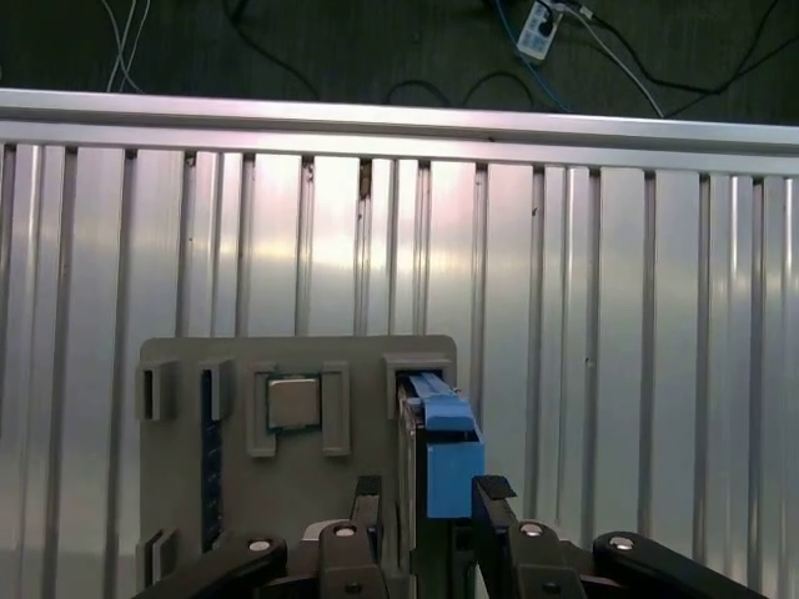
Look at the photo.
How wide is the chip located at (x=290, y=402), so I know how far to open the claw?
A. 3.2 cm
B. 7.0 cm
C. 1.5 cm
A
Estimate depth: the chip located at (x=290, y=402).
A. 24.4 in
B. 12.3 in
B
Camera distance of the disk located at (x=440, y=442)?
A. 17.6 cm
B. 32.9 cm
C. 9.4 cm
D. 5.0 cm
A
